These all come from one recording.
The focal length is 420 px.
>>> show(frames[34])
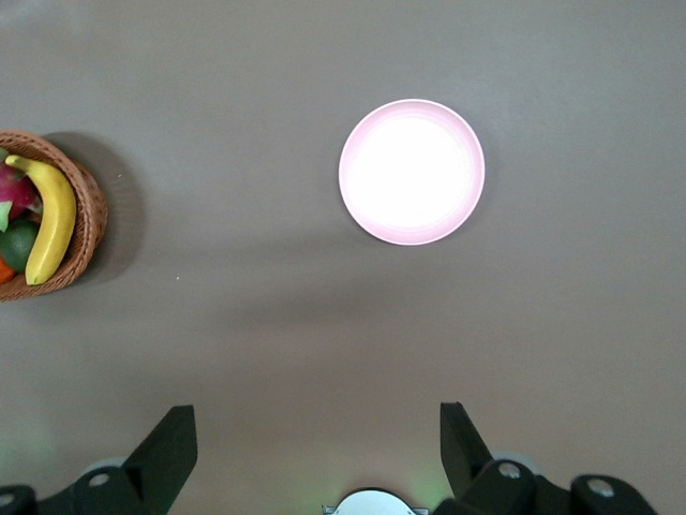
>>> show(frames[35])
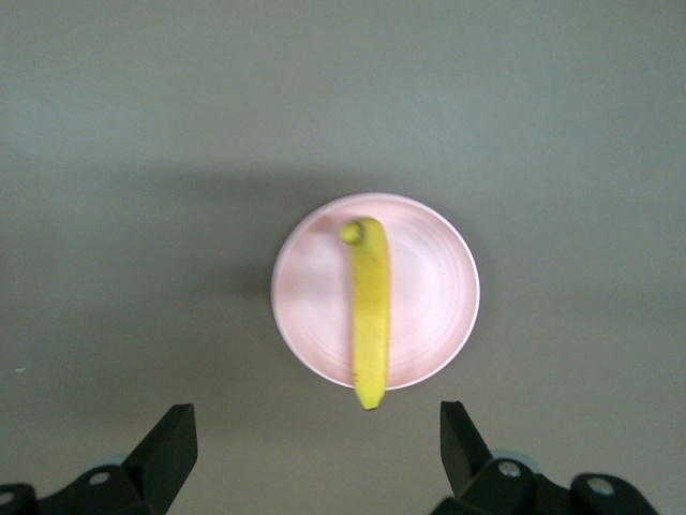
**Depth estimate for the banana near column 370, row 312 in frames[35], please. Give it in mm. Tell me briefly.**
It's roughly 377mm from the lens.

